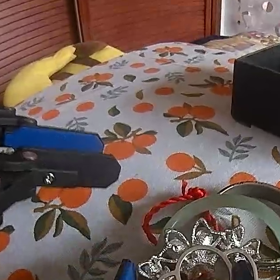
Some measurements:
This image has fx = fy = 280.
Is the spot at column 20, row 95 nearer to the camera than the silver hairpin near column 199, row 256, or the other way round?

the silver hairpin near column 199, row 256

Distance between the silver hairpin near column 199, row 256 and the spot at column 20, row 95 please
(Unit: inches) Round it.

19 in

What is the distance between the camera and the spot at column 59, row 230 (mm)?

164 mm

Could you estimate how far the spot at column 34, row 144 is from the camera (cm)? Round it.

15 cm

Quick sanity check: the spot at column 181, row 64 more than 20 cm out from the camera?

yes

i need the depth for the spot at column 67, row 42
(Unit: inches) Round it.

35 in

